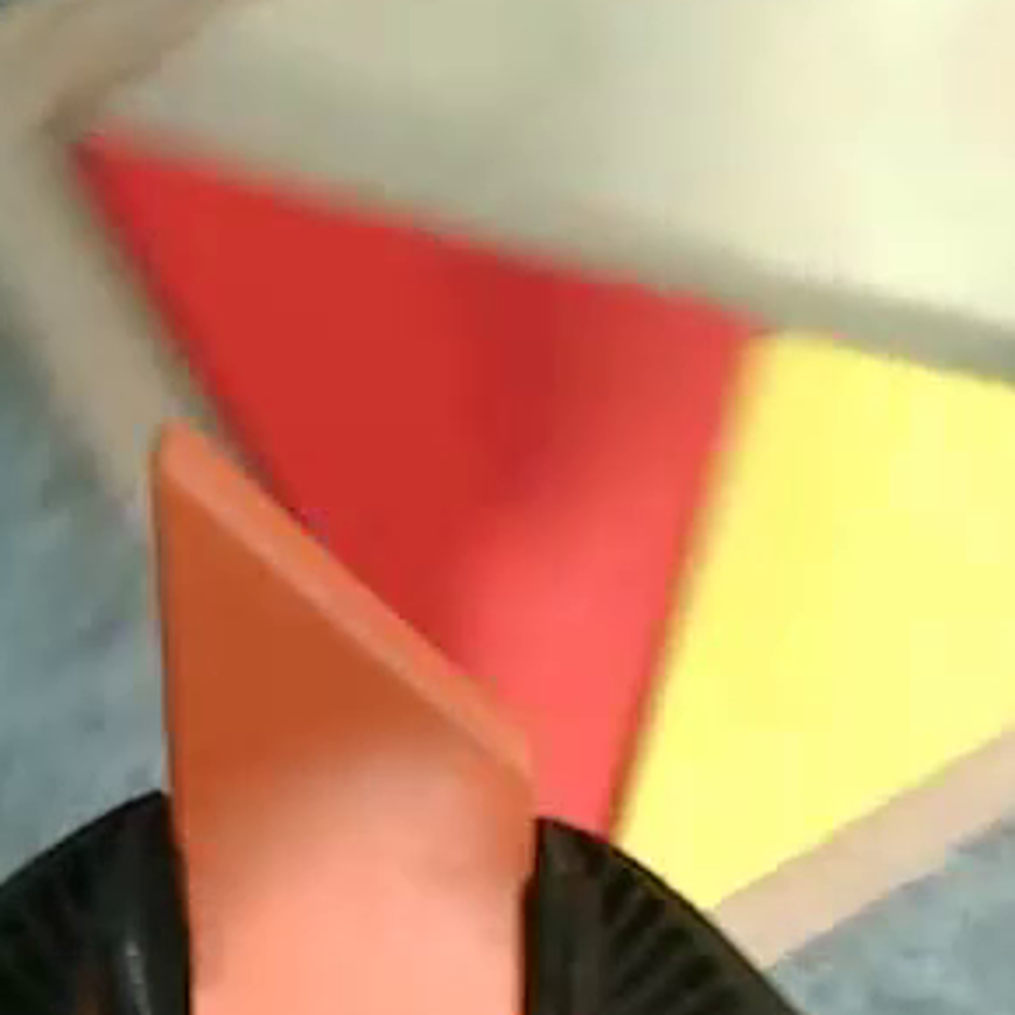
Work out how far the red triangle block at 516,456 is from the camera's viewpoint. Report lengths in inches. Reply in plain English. The distance between the lens and the red triangle block at 516,456 is 6.1 inches.
